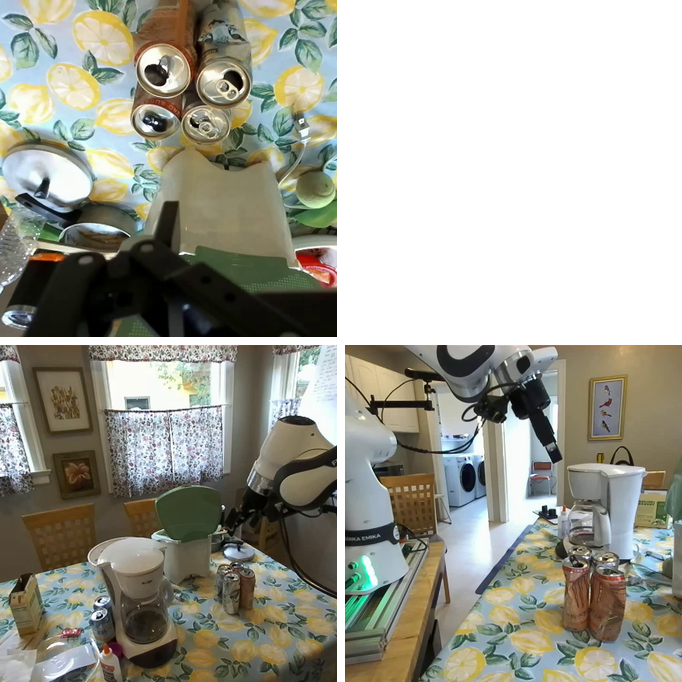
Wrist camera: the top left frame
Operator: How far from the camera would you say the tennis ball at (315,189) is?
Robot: 59.4 centimetres
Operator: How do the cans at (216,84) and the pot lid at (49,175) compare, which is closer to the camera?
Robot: the cans
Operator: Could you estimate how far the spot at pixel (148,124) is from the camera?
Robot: 39.0 centimetres
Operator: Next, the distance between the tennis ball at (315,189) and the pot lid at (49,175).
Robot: 48.3 centimetres
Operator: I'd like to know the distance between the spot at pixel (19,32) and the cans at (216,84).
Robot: 30.8 centimetres
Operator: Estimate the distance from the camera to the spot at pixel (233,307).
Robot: 8.0 centimetres
